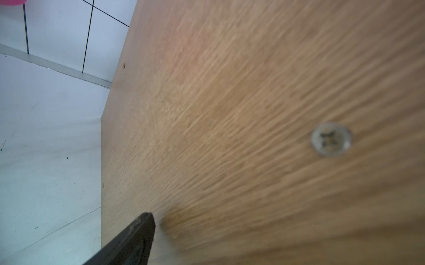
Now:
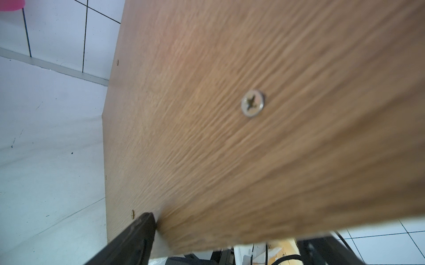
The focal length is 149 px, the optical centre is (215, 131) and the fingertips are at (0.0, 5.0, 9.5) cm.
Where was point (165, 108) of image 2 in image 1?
[187, 123]
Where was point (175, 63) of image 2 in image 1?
[204, 76]
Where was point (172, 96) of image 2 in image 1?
[199, 111]
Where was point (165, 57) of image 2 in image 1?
[189, 67]
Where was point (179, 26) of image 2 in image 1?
[210, 35]
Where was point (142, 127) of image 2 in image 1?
[155, 139]
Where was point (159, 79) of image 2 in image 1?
[179, 90]
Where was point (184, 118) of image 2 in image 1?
[216, 139]
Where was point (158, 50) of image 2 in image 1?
[180, 59]
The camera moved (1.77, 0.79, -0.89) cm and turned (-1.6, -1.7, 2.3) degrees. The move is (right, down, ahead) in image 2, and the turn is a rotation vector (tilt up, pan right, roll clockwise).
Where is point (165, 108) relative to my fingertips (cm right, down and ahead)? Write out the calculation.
Same point in image 1: (187, 123)
Lens distortion: small
With the camera's turn undone = (187, 123) rotated by (1.6, 1.7, -2.3) degrees = (191, 120)
Disparity in x = 191 − 165 = 26 px
Pixels from centre = 191 − 215 = -24 px
Depth = (focal length × move right − pixels from centre × move ahead) ÷ disparity = (149 × 1.77 − (-24) × (-0.89)) ÷ 26 = (263.73 − 21.36) ÷ 26 = 242.37 ÷ 26 = 9.3 cm
Right of the camera = (x − centre x) × depth ÷ focal length = (165 − 215) × 9.3 ÷ 149 = -3.1 cm
Down from the camera = (y − centre y) × depth ÷ focal length = (108 − 131) × 9.3 ÷ 149 = -1.4 cm
Offset = (right, down, depth) − fingertips = (-3.1, -1.4, 9.3) − (0.0, 5.0, 9.5) = (-3.1, -6.4, -0.2) cm
If I closed now, would that point be between the fingertips? no
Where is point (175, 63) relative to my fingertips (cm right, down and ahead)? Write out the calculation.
Same point in image 1: (204, 76)
Lens distortion: small
With the camera's turn undone = (204, 76) rotated by (1.6, 1.7, -2.3) degrees = (206, 72)
Disparity in x = 206 − 175 = 31 px
Pixels from centre = 206 − 215 = -9 px
Depth = (focal length × move right − pixels from centre × move ahead) ÷ disparity = (149 × 1.77 − (-9) × (-0.89)) ÷ 31 = (263.73 − 8.01) ÷ 31 = 255.72 ÷ 31 = 8.2 cm
Right of the camera ≈ -2.2 cm
Down from the camera ≈ -3.6 cm
Offset = (right, down, depth) − fingertips = (-2.2, -3.6, 8.2) − (0.0, 5.0, 9.5) = (-2.2, -8.6, -1.3) cm
If I closed now, would that point be between the fingertips? no
